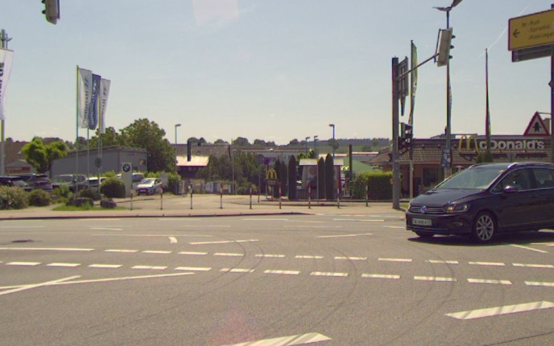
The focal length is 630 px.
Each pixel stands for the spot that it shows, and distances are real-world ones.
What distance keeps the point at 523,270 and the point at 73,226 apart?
1164 centimetres

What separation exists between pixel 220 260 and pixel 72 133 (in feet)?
103

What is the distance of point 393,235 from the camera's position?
42.1ft

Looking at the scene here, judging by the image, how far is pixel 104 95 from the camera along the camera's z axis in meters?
43.1

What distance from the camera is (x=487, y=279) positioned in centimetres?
768

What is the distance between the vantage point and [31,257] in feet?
30.6

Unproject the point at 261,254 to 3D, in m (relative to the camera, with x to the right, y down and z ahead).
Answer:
(-0.27, 1.24, 9.95)

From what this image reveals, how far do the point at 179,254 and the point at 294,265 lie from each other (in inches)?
88.2

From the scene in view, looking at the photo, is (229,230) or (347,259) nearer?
(347,259)

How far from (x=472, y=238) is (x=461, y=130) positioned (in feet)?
123

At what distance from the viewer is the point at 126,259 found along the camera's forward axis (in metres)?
9.31

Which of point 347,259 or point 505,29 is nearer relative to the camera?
point 347,259

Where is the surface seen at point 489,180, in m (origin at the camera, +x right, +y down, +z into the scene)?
(4.97, 0.16, 14.97)

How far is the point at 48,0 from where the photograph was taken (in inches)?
626

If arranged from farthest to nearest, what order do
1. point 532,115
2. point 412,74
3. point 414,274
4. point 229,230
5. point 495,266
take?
1. point 412,74
2. point 532,115
3. point 229,230
4. point 495,266
5. point 414,274

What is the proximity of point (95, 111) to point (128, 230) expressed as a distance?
2891 cm

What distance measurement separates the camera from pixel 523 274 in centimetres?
812

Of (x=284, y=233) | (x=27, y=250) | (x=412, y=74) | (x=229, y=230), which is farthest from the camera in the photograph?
(x=412, y=74)

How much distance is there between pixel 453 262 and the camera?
29.9ft

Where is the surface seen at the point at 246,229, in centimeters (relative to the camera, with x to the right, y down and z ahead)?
(-72, 124, 1453)

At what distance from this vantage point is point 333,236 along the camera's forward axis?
12.7 meters

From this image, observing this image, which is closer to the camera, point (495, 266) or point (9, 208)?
point (495, 266)

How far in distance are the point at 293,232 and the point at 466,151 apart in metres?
36.8
